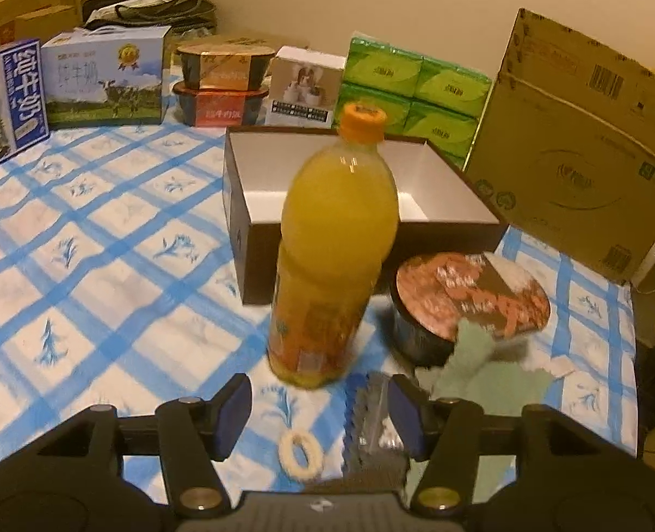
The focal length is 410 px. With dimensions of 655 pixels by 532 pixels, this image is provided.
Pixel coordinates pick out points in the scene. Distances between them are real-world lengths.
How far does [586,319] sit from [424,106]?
1.535 feet

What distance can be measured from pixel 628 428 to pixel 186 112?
976 mm

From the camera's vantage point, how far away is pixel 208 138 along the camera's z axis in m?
0.765

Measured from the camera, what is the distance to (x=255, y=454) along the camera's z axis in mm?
332

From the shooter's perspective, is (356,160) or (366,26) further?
(366,26)

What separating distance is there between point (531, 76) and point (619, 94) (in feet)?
0.526

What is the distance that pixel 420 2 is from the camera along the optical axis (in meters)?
1.039

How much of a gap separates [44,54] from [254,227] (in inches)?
26.62

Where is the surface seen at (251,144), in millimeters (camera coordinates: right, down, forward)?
(-112, -182, 581)

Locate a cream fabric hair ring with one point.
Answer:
[300, 453]

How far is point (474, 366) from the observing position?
36.5cm

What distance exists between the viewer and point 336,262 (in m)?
0.294

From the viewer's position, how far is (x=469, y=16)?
997mm

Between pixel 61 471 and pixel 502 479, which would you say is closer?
pixel 61 471

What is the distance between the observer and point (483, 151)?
27.50 inches

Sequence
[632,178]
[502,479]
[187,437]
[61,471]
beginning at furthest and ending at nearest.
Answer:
1. [632,178]
2. [502,479]
3. [187,437]
4. [61,471]

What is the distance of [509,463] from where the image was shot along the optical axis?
1.080 ft

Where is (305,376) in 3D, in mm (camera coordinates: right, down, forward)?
(-22, 108, 387)
